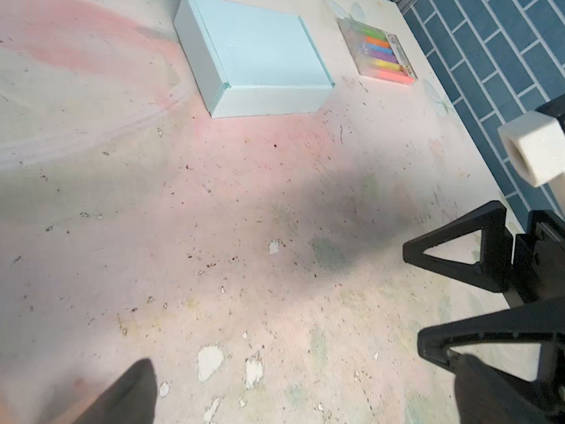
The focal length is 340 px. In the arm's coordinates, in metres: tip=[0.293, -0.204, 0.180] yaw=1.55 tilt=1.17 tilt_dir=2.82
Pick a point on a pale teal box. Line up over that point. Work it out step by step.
Pale teal box: at (260, 70)
Spot straight below the gripper: (138, 405)
Gap right in the image ≈ 0.039 m
Gap up in the image ≈ 0.263 m
Image right, in the arm's axes = (cos(yaw), sin(yaw)) = (cos(1.55), sin(1.55)) = (0.021, 1.000)
Image up, in the arm's axes = (-sin(yaw), cos(yaw)) = (-1.000, 0.021)
Move = gap right × image right + gap up × image up = 0.039 × (0.021, 1.000) + 0.263 × (-1.000, 0.021) = (-0.262, 0.045) m
New position = tip + move = (0.293, -0.204) + (-0.262, 0.045) = (0.031, -0.159) m
Distance to move = √((-0.262)² + 0.045²) = 0.266 m
Lined up to begin with (within 0.02 m)? 0.266 ≥ 0.02, so no
